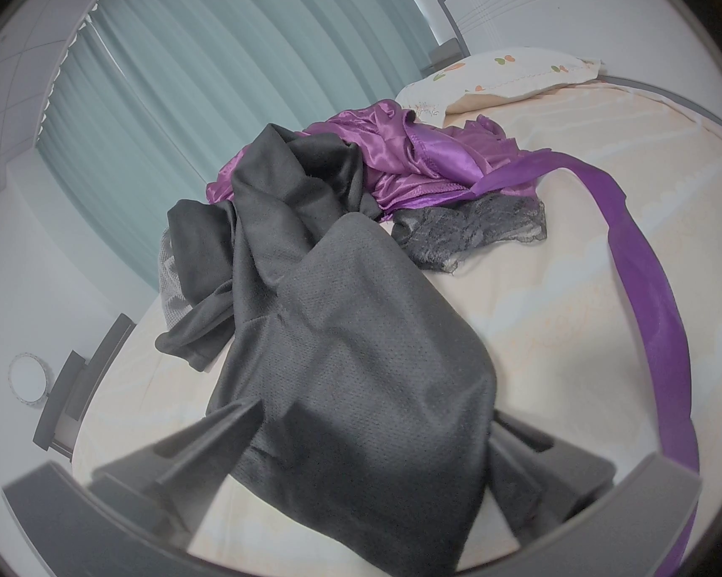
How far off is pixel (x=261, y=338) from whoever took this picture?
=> about 13.1 centimetres
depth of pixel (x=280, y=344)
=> about 11.9 centimetres
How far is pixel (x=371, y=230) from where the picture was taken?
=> about 10.8 centimetres
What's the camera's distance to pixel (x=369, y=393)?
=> about 8.3 centimetres
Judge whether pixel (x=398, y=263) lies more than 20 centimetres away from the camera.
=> no
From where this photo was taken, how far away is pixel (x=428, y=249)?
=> about 12.6 centimetres
